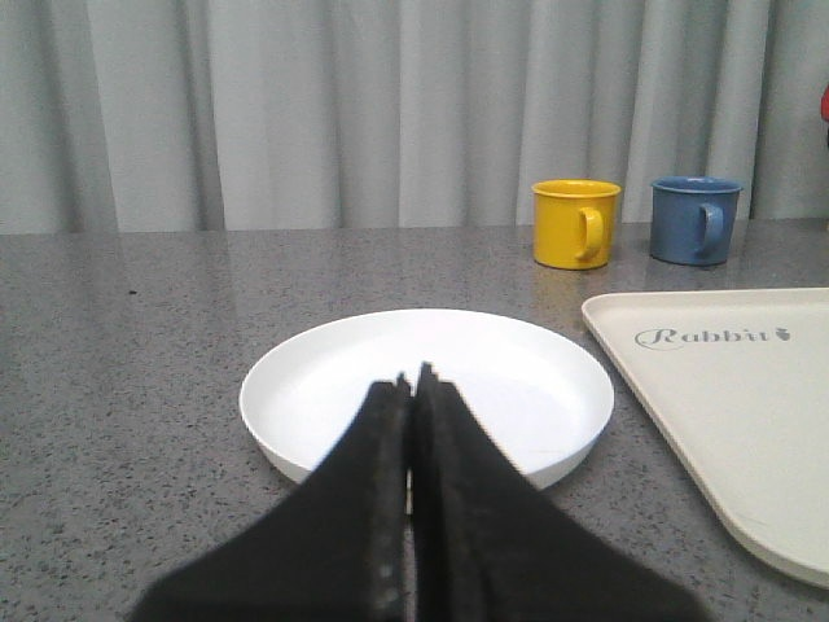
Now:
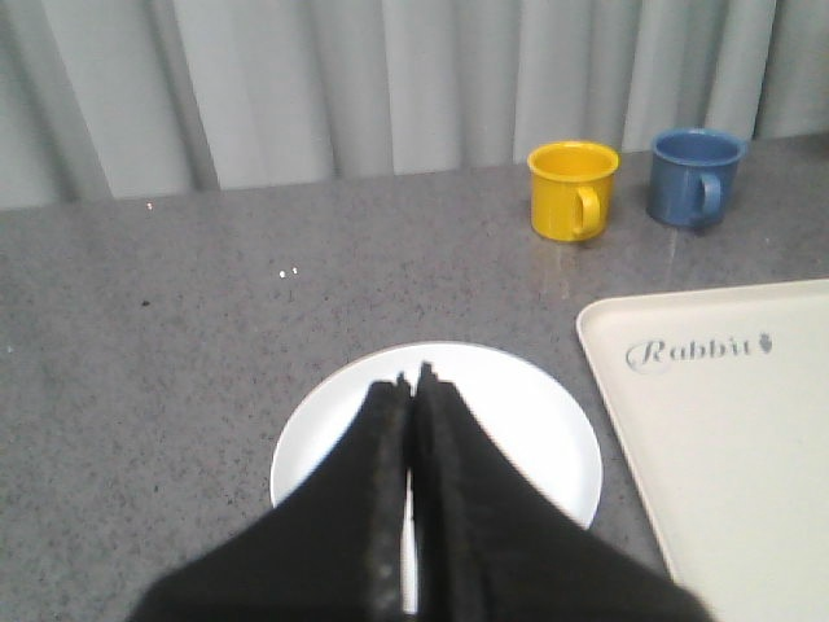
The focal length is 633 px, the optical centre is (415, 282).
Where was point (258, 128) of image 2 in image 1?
[271, 171]
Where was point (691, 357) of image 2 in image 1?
[704, 340]
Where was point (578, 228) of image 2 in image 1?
[580, 251]
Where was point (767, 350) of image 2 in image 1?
[785, 339]
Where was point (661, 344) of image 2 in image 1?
[672, 331]
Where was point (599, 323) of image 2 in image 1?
[607, 313]
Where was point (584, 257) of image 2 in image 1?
[588, 279]
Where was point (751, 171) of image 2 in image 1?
[751, 236]
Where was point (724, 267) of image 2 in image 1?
[733, 288]
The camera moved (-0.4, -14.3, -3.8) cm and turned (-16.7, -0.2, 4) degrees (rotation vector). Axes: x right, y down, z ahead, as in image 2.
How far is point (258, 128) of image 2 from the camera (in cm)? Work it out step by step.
Match in image 1: (271, 171)
Lens distortion: small
With the camera's turn undone = (271, 171) rotated by (16.7, 0.2, -4) degrees = (244, -23)
Shift in y = -23 - 128 = -151 px
Pixels from centre = -23 - 282 = -305 px
Depth = (focal length × move down - pixels from centre × move ahead) / shift = (633 × (-14.3) - (-305) × (-3.8)) / (-151) = (-9051.9 - 1159) / (-151) = -10210.9 / (-151) = 67.6 cm
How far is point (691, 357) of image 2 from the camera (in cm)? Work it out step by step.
Match in image 1: (704, 340)
Lens distortion: small
With the camera's turn undone = (704, 340) rotated by (16.7, 0.2, -4) degrees = (710, 133)
Shift in y = 133 - 357 = -224 px
Pixels from centre = 133 - 282 = -149 px
Depth = (focal length × move down - pixels from centre × move ahead) / shift = (633 × (-14.3) - (-149) × (-3.8)) / (-224) = (-9051.9 - 566.2) / (-224) = -9618.1 / (-224) = 42.9 cm
